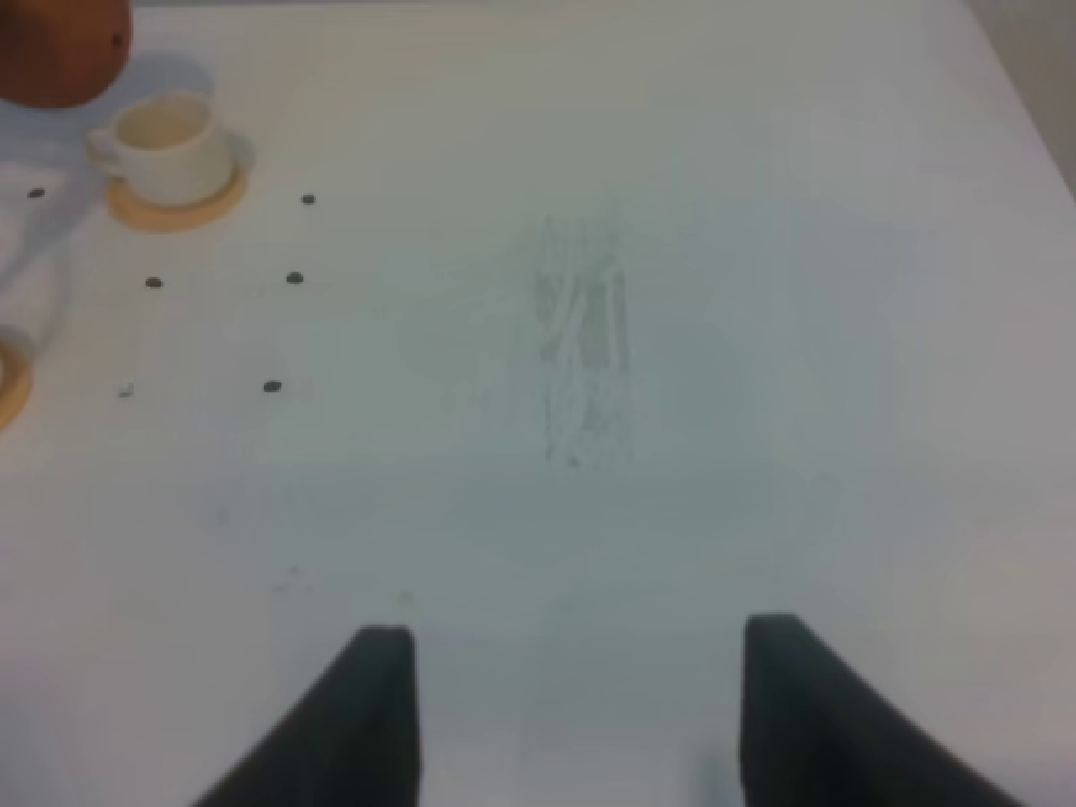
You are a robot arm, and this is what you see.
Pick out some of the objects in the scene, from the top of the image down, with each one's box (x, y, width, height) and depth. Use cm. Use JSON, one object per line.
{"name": "white cup", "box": [86, 91, 149, 116], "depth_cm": 50.6}
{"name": "round wooden coaster", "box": [106, 165, 141, 69], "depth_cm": 54.0}
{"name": "round wooden coaster", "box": [0, 341, 32, 89], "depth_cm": 46.2}

